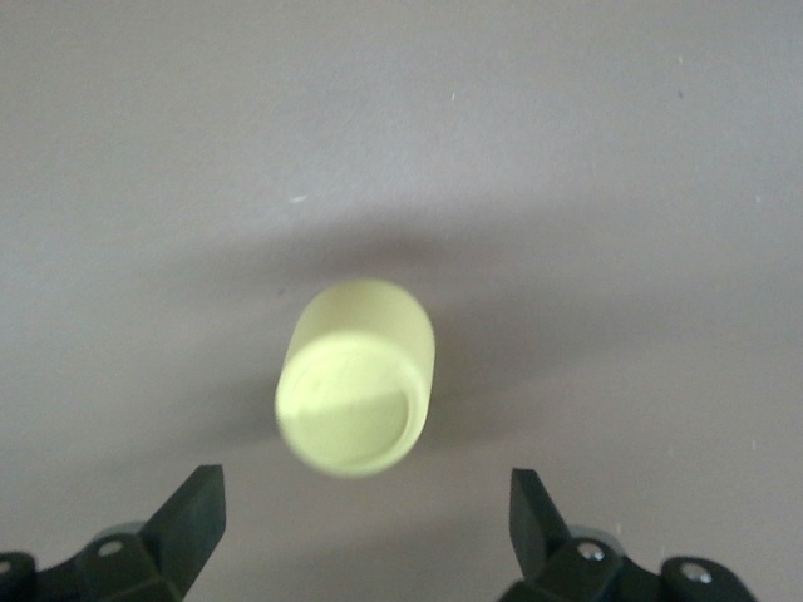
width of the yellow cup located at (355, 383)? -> Roughly 5.6 cm.
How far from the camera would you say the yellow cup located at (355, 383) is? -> Its depth is about 17.6 cm.
